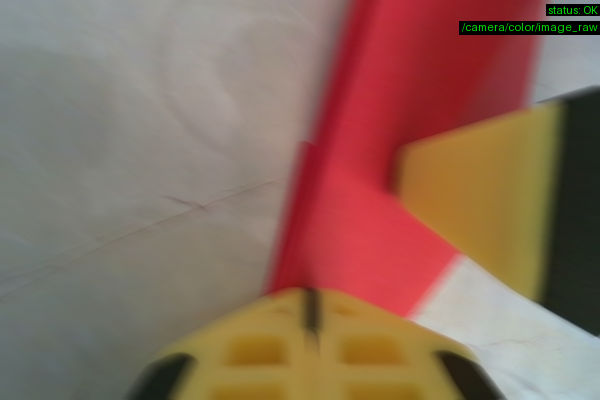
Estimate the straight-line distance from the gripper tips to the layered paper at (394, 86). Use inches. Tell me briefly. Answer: About 2.4in.
